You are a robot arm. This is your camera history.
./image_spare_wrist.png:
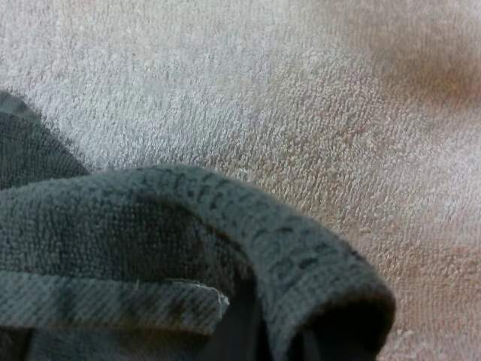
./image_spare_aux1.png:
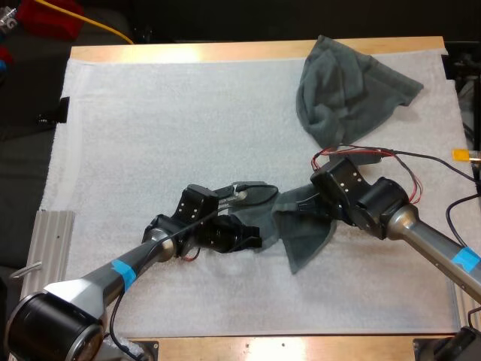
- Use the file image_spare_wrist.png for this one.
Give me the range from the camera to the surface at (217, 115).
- approx. 22.6cm
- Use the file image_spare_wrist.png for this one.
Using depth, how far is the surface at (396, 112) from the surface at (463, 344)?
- approx. 11.4cm
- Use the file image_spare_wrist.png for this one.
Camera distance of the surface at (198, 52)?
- approx. 22.9cm
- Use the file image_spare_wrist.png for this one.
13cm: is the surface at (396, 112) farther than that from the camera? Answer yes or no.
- yes
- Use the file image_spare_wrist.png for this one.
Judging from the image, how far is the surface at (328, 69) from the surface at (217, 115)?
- approx. 5.9cm
